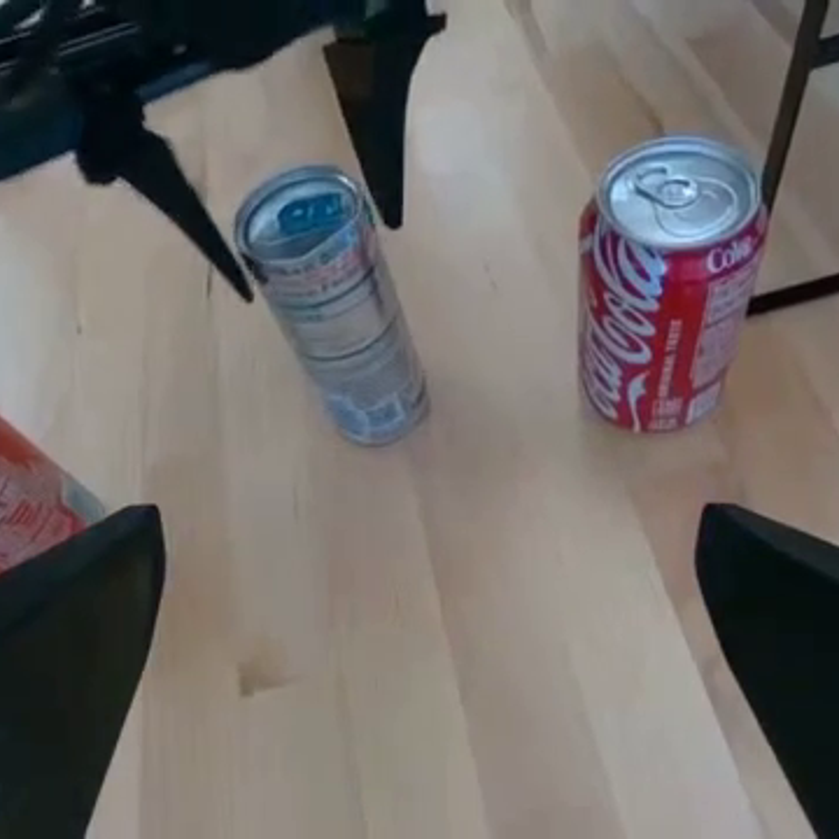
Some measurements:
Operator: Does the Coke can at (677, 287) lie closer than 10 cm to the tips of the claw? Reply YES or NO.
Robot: NO.
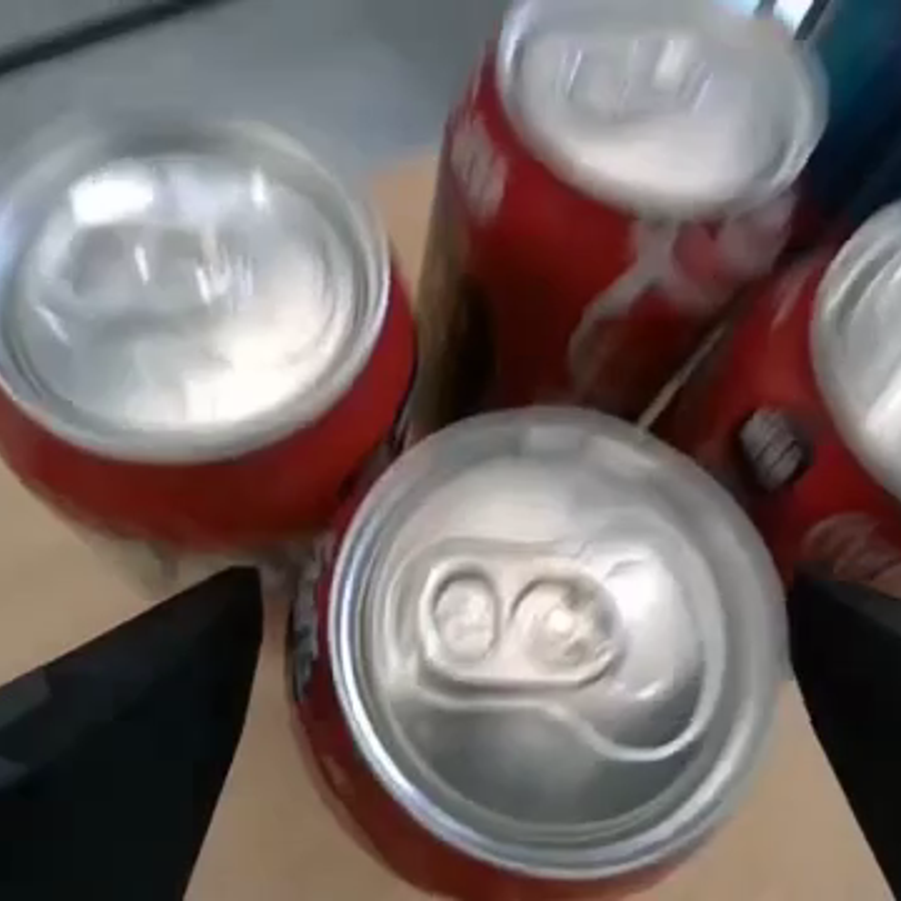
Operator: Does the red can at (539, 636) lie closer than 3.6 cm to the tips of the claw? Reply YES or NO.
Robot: YES.
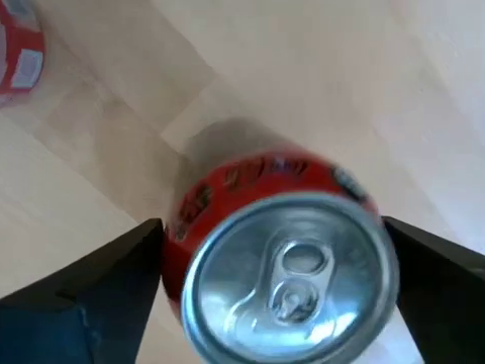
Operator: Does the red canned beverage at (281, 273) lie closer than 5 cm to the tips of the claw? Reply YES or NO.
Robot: YES.
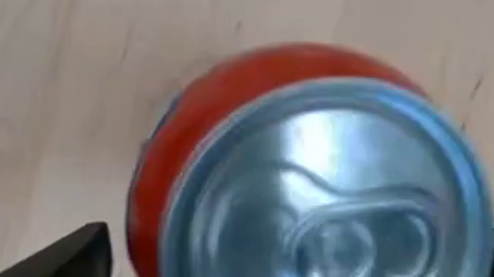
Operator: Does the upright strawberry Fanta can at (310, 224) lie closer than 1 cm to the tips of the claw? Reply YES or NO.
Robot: NO.
